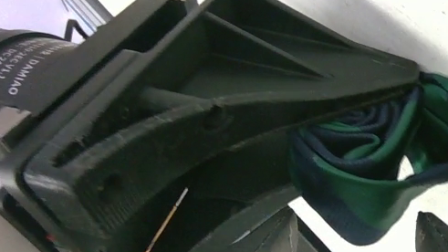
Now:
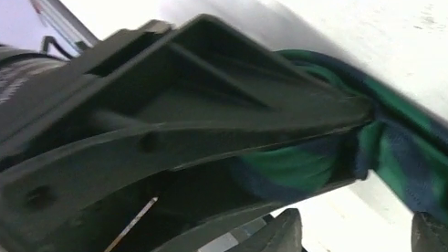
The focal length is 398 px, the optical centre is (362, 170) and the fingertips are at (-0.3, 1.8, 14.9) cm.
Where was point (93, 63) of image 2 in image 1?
[118, 39]
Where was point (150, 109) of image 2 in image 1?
[191, 85]
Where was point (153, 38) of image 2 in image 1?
[183, 7]
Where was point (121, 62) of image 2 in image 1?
[159, 35]
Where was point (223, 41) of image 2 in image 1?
[253, 9]
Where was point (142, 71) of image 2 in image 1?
[179, 44]
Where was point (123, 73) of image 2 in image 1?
[166, 46]
